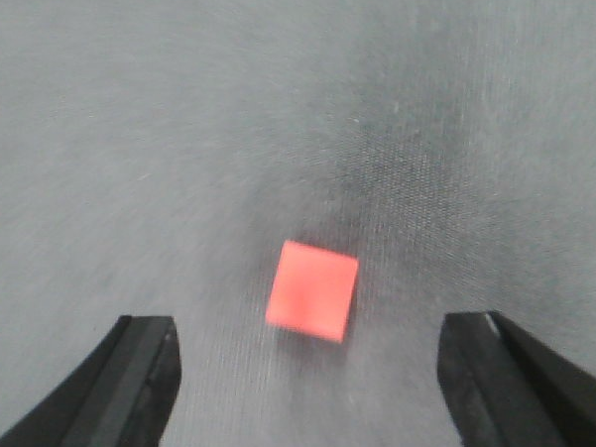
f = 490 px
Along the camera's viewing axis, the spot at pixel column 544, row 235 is 25.1 cm out.
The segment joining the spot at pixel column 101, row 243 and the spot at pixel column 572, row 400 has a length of 24.7 cm.
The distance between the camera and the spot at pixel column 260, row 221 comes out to 26.6 cm.
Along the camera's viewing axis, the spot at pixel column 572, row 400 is 7.8 cm out.
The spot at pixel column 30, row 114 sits 28.6 cm from the camera.
